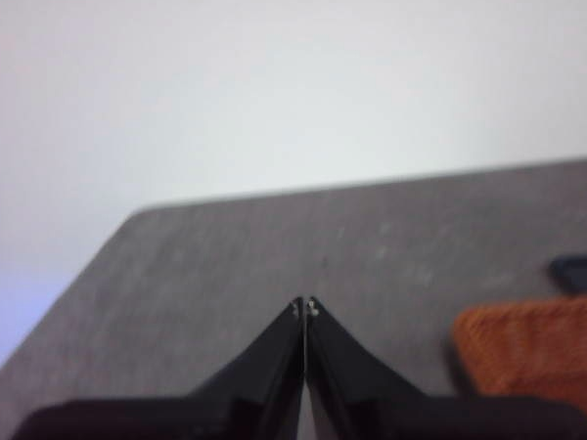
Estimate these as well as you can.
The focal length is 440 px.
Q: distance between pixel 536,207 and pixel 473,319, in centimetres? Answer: 36.1cm.
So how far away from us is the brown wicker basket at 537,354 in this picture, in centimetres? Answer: 34.7cm.
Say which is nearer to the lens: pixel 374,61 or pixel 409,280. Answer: Pixel 409,280.
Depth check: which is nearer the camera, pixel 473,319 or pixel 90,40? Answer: Pixel 473,319.
